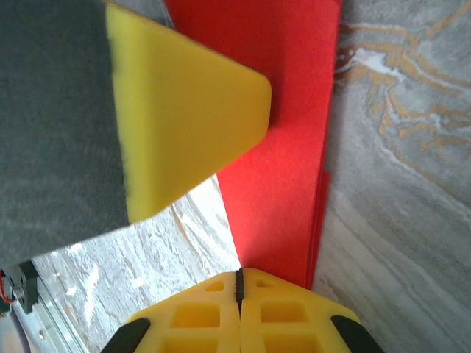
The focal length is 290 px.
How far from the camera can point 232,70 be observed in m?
0.06

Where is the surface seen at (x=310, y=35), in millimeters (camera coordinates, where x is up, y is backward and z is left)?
(33, -66, -17)

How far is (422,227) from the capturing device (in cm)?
6.1

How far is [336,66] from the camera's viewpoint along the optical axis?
0.07m

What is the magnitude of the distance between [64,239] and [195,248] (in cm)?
6.4

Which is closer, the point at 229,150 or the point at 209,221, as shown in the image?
the point at 229,150

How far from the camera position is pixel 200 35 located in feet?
0.29

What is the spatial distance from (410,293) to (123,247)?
13.3 cm

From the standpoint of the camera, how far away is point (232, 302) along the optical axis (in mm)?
70

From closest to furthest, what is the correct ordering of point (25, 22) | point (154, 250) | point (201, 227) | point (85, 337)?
point (25, 22) → point (201, 227) → point (154, 250) → point (85, 337)

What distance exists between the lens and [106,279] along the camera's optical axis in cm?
17.4

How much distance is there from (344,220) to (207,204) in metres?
0.05

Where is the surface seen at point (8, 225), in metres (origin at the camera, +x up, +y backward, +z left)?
(-0.009, -0.050, 0.040)

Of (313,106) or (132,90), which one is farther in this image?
(313,106)

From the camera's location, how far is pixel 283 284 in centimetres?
7.8

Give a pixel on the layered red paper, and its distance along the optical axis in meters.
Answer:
(283, 184), 0.079 meters

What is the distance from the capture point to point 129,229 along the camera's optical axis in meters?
0.14

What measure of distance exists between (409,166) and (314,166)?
0.02 m
